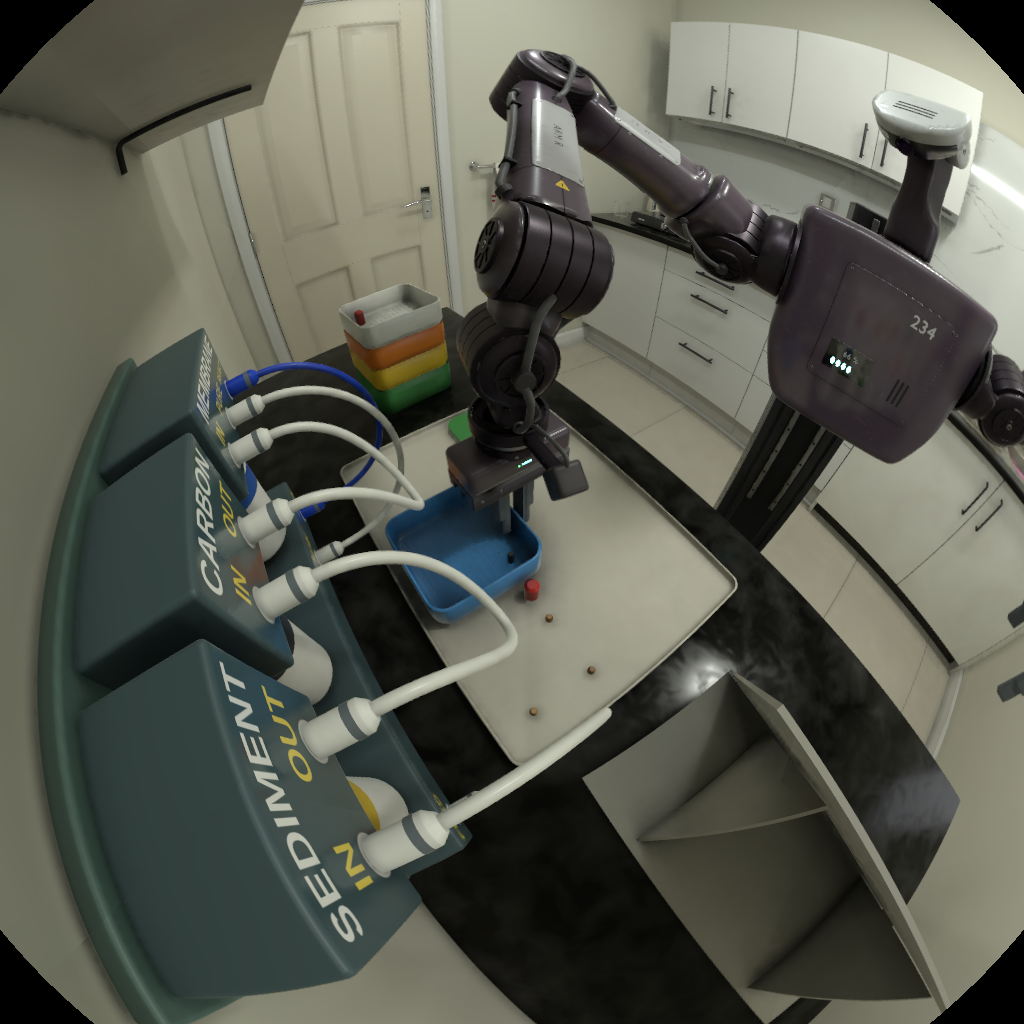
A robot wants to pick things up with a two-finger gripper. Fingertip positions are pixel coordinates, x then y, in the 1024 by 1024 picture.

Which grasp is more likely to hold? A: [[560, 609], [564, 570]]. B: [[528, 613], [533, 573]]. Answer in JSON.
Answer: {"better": "B", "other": "misses"}

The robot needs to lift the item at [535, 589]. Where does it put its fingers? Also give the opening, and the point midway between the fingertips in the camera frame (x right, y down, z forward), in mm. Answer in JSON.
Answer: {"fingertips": [[514, 592], [548, 594]], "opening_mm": 36, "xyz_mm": [21, 86, 414]}

